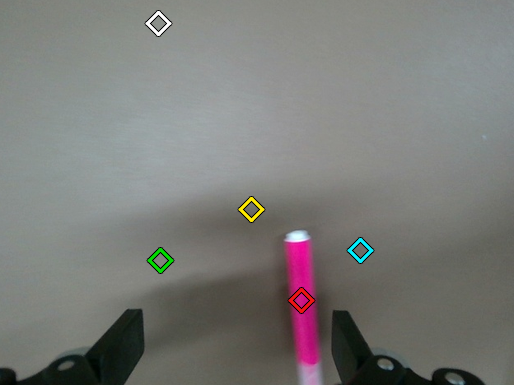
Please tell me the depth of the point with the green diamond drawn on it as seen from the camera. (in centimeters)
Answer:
21.2 cm
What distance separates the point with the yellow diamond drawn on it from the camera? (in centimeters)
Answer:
21.8 cm
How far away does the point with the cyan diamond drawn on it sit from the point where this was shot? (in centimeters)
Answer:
23.0 cm
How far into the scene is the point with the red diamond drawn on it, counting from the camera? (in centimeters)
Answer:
21.5 cm
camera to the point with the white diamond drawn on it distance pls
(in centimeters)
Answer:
20.3 cm
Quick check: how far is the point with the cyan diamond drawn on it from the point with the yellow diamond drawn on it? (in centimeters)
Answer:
8.5 cm
